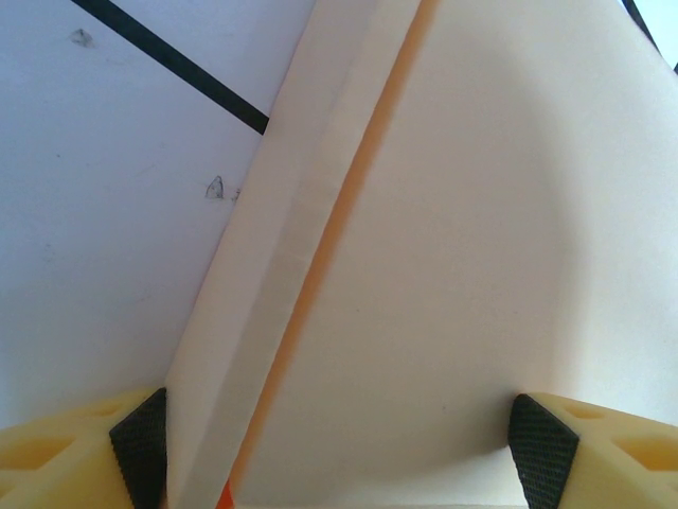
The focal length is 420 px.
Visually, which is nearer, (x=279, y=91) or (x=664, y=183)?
(x=279, y=91)

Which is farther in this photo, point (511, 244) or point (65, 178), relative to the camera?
point (511, 244)

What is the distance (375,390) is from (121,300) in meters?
0.062

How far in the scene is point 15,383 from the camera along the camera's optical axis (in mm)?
81

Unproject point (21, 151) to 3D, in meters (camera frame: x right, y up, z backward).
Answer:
(-0.056, 0.019, -0.073)

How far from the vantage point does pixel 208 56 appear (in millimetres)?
83

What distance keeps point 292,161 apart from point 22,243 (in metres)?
0.052

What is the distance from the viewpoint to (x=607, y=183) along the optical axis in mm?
140

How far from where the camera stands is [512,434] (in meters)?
0.093

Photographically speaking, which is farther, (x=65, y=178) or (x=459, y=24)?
(x=459, y=24)

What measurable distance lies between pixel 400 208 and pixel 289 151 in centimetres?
3.3

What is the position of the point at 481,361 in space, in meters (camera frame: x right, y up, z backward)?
(0.041, -0.030, -0.119)

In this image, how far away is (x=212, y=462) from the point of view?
0.075 meters

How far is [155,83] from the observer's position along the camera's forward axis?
79 millimetres

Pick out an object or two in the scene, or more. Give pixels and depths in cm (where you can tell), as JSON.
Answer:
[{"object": "narrow folded strip", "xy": [264, 297]}, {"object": "flat panel", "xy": [476, 234], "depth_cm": 11.4}]

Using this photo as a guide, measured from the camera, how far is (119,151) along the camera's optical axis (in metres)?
0.080

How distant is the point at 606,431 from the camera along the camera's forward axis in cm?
7.0

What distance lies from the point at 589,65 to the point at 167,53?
0.401 feet
